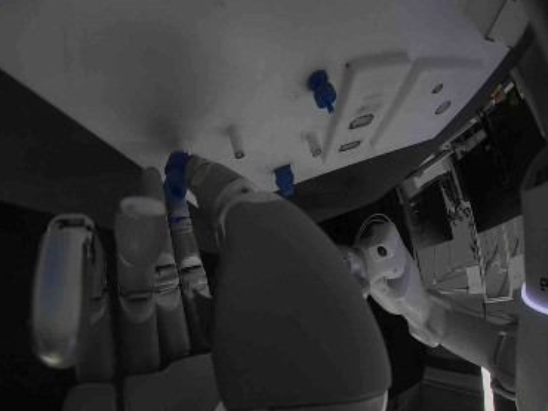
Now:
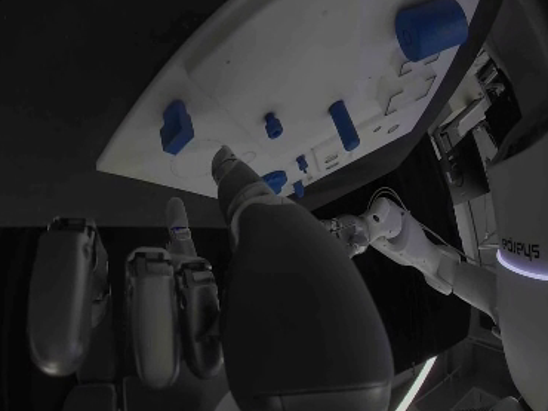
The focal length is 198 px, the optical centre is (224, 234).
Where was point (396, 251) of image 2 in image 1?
[392, 297]
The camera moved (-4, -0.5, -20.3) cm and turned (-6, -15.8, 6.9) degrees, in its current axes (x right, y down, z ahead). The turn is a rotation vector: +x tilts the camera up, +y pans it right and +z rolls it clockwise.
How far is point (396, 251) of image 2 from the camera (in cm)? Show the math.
In image 1: (392, 297)
Lens distortion: too large to triangulate
Depth ~ 40.5 cm
